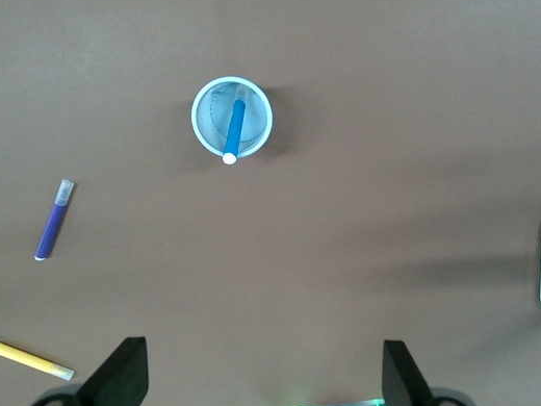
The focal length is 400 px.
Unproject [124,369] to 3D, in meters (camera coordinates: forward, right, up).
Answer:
(0.132, -0.047, -0.054)

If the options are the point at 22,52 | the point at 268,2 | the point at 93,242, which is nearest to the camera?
the point at 268,2

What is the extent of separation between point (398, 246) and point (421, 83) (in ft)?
0.771

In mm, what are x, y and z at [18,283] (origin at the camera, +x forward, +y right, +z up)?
(640, -387, -124)

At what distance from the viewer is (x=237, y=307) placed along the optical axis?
0.635m

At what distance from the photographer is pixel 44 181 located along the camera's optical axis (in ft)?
1.937

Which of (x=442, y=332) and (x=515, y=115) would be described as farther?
(x=442, y=332)

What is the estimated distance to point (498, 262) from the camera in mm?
594

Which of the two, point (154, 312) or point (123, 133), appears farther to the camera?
point (154, 312)

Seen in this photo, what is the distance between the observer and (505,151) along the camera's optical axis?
1.791ft

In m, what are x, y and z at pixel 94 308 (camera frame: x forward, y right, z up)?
(0.647, -0.276, -0.166)

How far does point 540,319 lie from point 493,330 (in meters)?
0.077

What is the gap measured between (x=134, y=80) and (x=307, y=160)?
255mm

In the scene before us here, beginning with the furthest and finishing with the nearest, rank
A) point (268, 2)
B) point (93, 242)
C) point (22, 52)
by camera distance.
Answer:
1. point (93, 242)
2. point (22, 52)
3. point (268, 2)

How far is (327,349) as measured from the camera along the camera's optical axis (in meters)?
0.650

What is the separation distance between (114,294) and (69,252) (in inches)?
3.63

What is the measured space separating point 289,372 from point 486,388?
338mm

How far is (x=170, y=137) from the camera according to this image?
564mm

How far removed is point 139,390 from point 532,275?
641mm

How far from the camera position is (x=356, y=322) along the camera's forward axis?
634mm

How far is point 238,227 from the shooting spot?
59.7 centimetres

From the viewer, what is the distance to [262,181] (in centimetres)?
57.5

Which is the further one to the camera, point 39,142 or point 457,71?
point 39,142
